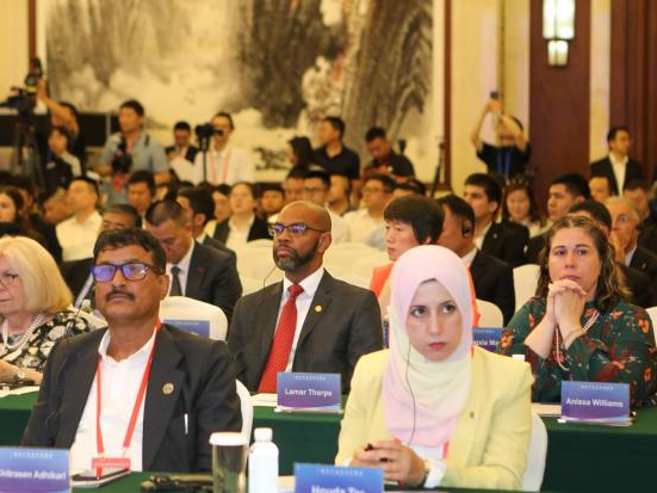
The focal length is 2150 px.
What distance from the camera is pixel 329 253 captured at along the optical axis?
43.7 feet

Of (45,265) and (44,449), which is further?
(45,265)

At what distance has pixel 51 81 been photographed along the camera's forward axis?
2292 cm

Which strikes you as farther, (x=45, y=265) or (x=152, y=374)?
(x=45, y=265)

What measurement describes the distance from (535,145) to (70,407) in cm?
1615

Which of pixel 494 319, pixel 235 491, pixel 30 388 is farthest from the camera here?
pixel 494 319

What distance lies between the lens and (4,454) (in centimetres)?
484

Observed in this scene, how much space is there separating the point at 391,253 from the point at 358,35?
43.5 ft

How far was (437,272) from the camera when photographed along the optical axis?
5.23 meters

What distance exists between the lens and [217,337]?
29.8ft

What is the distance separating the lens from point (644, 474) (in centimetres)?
644

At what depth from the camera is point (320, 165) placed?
19.5 metres

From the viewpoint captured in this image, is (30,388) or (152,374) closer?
(152,374)

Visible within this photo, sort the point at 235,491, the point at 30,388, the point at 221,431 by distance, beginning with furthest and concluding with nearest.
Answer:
the point at 30,388
the point at 221,431
the point at 235,491

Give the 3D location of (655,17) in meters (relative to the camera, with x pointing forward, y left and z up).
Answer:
(20.90, -3.18, 2.23)

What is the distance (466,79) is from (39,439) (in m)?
16.1

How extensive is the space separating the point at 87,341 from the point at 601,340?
1908mm

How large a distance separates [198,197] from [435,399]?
7853mm

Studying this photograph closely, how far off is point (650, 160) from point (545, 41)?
160 centimetres

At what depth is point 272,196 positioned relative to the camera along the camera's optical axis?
18250mm

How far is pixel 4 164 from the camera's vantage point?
68.8 ft

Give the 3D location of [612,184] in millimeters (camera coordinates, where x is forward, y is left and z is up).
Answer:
(18488, -2442, 534)

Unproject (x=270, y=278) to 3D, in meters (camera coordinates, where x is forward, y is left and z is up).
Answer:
(12.73, 0.35, -0.19)
